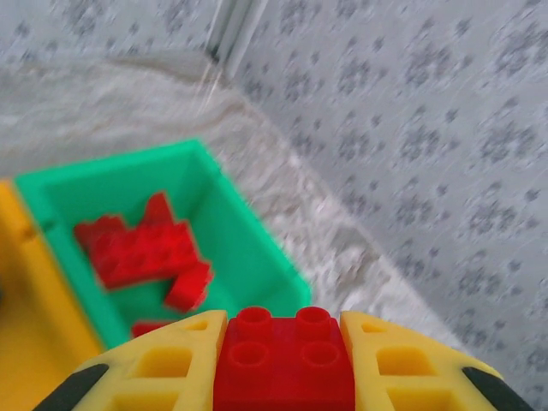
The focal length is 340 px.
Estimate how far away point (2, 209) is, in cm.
16.6
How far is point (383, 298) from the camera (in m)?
0.364
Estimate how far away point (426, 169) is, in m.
0.400
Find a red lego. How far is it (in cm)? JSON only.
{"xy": [185, 295], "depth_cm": 23.0}
